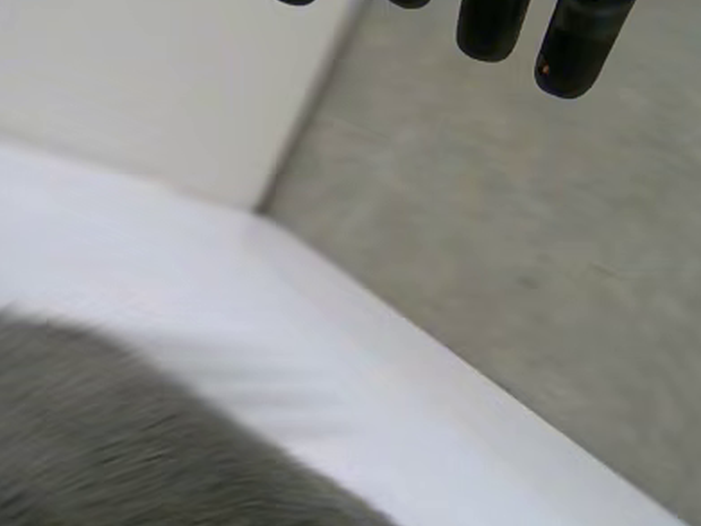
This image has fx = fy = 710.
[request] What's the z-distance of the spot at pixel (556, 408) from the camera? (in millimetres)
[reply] 673 millimetres
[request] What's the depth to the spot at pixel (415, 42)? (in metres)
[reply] 0.82 metres
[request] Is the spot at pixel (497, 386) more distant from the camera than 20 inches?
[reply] yes
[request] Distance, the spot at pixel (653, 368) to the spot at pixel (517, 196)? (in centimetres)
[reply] 20 centimetres
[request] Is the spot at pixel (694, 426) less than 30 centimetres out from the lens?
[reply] no
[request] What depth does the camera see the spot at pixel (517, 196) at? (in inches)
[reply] 28 inches
